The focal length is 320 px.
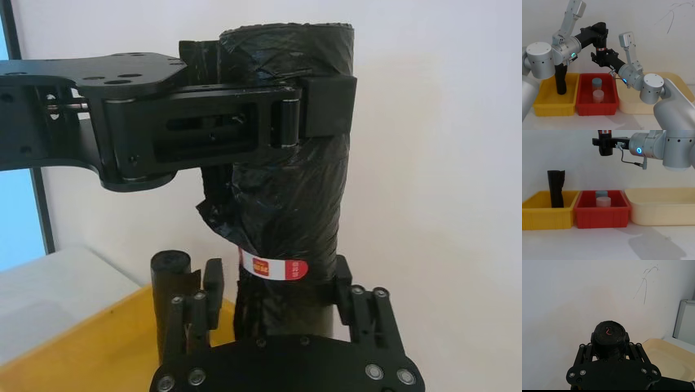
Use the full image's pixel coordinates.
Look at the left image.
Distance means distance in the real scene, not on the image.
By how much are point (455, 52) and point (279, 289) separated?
8.52 inches

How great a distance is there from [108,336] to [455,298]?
422 millimetres

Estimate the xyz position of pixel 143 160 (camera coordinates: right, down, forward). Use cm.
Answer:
(-3.4, -1.0, 9.2)

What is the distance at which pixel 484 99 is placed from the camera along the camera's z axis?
23.0cm

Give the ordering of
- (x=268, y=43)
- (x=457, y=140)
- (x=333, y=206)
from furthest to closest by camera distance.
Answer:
(x=457, y=140), (x=333, y=206), (x=268, y=43)

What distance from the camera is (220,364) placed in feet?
0.34

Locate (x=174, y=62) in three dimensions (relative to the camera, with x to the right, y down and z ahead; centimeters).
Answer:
(-3.1, -4.8, 11.4)

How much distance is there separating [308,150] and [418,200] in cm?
20.1

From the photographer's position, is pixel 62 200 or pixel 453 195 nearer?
pixel 453 195

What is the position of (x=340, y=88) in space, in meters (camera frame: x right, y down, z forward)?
(0.028, -0.038, 0.113)

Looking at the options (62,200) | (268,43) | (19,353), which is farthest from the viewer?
(62,200)

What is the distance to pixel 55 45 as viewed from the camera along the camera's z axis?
55.5cm

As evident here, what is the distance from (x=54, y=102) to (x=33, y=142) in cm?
1.4

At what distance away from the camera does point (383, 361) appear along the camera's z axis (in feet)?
0.34

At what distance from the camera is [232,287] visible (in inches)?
17.78

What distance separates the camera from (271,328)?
0.520 ft

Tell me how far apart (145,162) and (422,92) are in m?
0.24

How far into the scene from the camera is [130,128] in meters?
0.09

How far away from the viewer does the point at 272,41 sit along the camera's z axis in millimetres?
107

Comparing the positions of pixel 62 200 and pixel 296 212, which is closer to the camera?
pixel 296 212

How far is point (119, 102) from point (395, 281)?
0.31 meters

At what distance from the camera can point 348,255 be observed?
339mm

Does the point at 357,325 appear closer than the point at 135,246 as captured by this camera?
Yes
